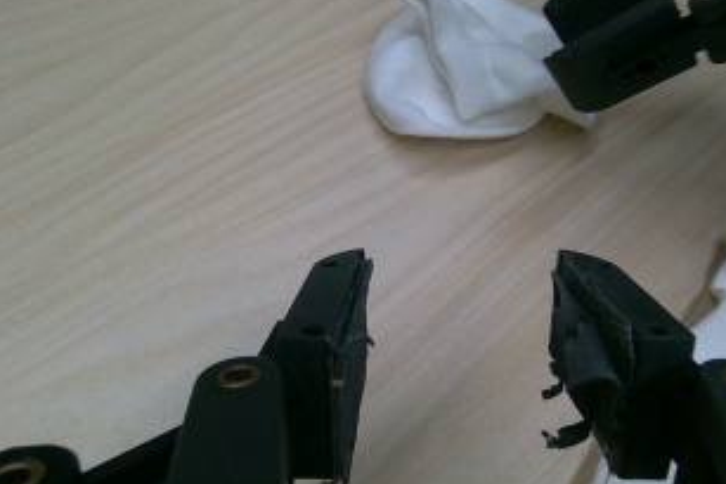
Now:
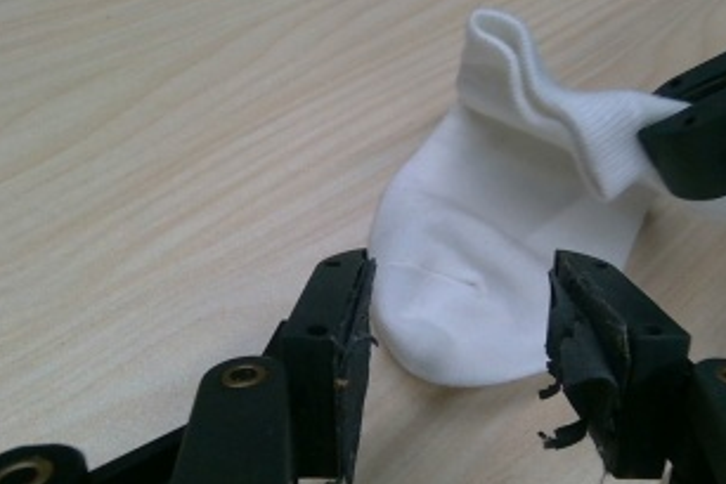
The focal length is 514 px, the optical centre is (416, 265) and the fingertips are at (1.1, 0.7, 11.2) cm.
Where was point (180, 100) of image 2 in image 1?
[150, 84]
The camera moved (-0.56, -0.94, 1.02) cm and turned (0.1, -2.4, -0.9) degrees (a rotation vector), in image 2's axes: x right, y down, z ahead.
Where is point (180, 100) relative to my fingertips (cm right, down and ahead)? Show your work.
Match in image 1: (150, 84)
Lens distortion: small, but the point shifts too little to triangulate reliably
Depth by eye ≈ 18.3 cm
Right of the camera ≈ -8.5 cm
Down from the camera ≈ -6.0 cm
From the fingertips = (right, down, depth) - fingertips = (-8.5, -6.0, 18.3) - (1.1, 0.7, 11.2) = (-9.6, -6.7, 7.1) cm
Between the fingers? no
